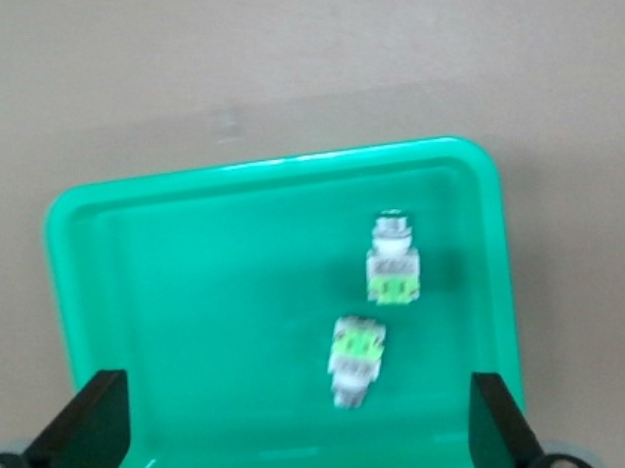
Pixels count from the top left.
> Give the distance from the end effector fingertips to the shallow green plastic tray at (205, 280).
Options: 104.2 centimetres | 31.1 centimetres | 190.7 centimetres | 57.0 centimetres
31.1 centimetres
